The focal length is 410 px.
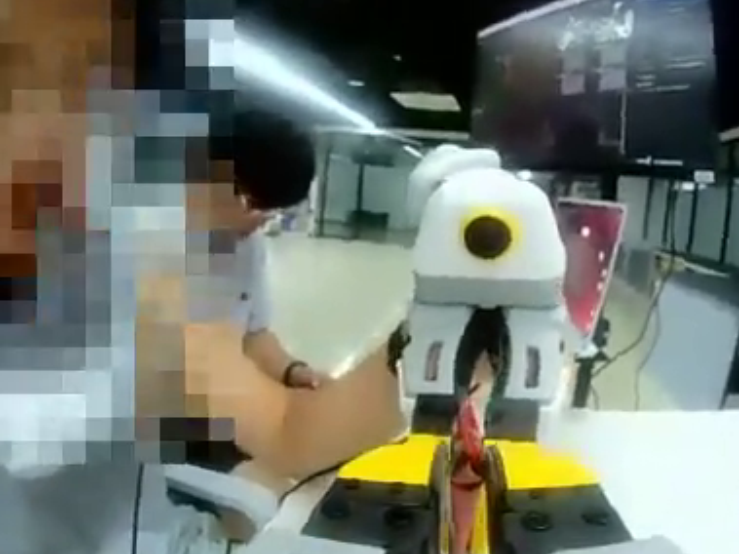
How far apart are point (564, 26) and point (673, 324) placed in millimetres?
2308

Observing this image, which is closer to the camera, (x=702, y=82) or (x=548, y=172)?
(x=702, y=82)

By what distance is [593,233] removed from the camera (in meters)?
0.637

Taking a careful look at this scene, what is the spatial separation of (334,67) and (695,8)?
4.170 meters

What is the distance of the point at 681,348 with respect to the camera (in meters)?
1.975

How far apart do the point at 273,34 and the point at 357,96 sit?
1669 millimetres

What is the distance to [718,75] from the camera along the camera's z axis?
354 mm

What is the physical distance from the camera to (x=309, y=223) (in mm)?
5014

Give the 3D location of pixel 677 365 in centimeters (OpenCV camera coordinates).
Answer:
(186.2, 60.6, 199.3)

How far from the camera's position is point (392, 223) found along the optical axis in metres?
4.967

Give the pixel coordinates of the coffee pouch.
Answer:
[465, 474]

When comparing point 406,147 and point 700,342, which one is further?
point 406,147

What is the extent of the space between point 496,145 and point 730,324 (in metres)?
1.766

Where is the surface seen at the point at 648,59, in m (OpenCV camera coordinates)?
(0.402, -0.330, 0.448)

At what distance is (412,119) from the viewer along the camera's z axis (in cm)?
465.9

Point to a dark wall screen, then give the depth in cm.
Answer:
(597, 75), 54.6 cm

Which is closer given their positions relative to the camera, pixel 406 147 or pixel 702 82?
pixel 702 82

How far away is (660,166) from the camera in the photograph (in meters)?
0.466

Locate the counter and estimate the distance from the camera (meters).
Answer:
[718, 474], 0.392 meters

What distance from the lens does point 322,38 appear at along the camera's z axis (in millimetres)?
3346
